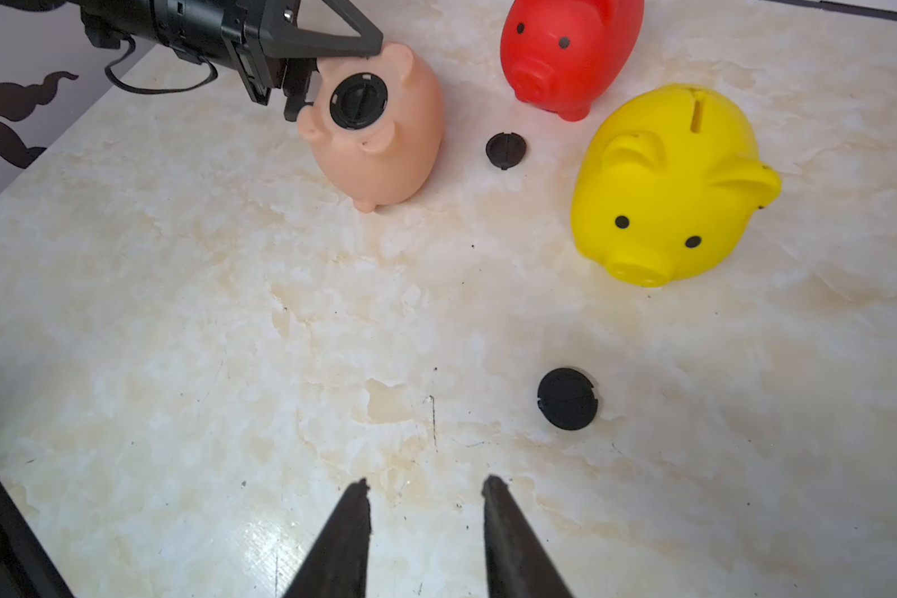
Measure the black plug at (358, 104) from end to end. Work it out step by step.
Actual size ≈ 4.1 cm
Edges: (358, 73), (358, 129)
Size in pixels = 129 - 73 = 56 px
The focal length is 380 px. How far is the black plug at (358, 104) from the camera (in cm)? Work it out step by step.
Distance = focal length · actual size / size in pixels = 380 · 4.1 / 56 = 27.8 cm
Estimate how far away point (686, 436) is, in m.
0.236
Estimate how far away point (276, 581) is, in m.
0.245
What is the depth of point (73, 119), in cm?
53.4
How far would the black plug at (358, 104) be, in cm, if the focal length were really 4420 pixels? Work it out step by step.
Distance = focal length · actual size / size in pixels = 4420 · 4.1 / 56 = 323.6 cm
